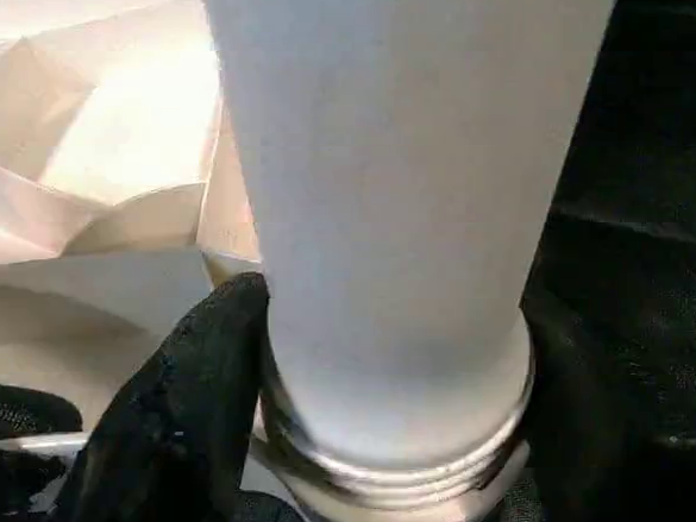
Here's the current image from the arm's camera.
Estimate the distance between the camera and the threaded collar near (409,490). Use a full sentence. -> In this image, the depth of the threaded collar near (409,490) is roughly 80 mm.
Tell me if pixel (621,472) is beyond 120 mm from the camera. (Y/N) -> N
How far back from the lens is pixel (403,372)? Use a full sentence. -> The depth at pixel (403,372) is 69 mm.
